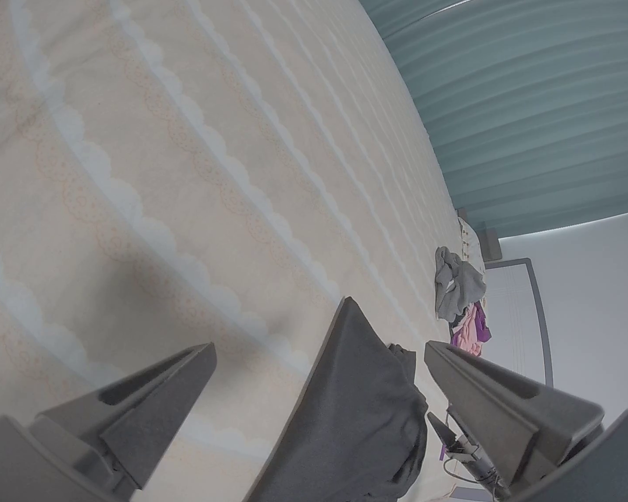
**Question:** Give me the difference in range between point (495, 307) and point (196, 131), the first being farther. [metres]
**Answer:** 1.043

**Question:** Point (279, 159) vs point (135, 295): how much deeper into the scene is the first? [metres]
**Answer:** 0.095

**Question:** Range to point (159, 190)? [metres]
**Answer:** 0.118

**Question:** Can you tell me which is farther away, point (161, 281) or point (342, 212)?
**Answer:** point (342, 212)

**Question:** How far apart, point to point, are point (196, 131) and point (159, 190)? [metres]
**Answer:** 0.053

